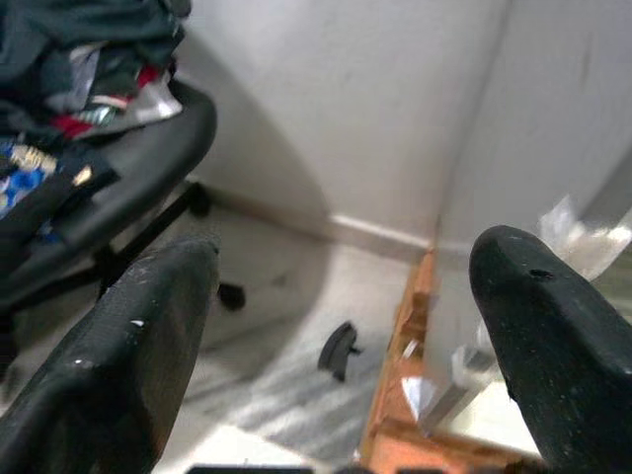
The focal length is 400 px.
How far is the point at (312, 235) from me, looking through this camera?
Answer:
101.2cm
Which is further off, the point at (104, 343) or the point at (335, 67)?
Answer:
the point at (335, 67)
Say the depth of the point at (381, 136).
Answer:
74.7cm
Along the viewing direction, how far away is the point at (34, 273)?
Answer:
46.5cm
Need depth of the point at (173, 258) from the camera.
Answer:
7.9cm
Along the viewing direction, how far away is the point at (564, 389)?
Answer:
6.5cm
